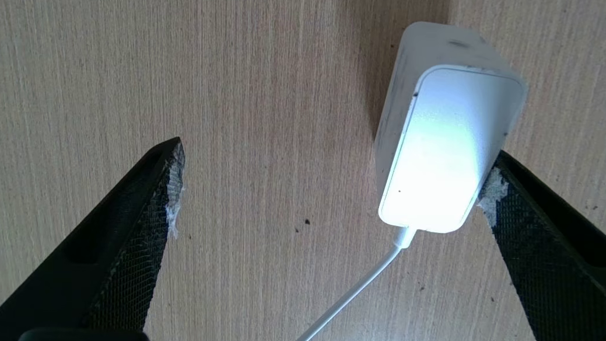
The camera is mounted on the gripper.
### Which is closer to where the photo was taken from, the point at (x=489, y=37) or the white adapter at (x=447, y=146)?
the white adapter at (x=447, y=146)

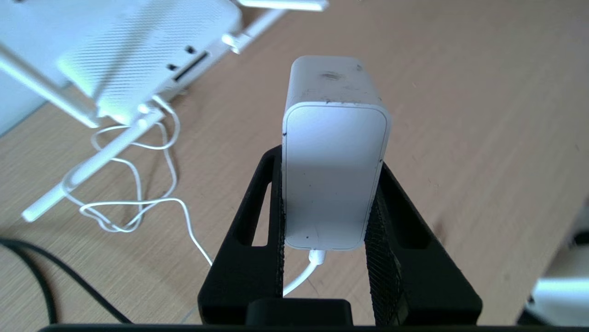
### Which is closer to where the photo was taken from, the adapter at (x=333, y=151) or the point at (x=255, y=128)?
the adapter at (x=333, y=151)

